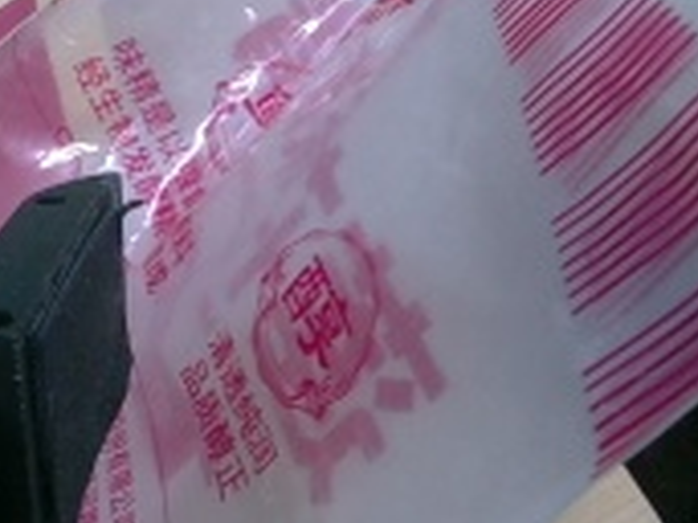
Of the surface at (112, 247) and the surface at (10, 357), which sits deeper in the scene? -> the surface at (112, 247)
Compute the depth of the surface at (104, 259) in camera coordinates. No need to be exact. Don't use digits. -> four inches
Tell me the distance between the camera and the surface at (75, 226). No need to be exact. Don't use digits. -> three inches
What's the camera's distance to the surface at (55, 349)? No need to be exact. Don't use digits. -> three inches
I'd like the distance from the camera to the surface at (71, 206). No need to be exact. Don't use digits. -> four inches
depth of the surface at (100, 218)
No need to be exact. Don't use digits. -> four inches
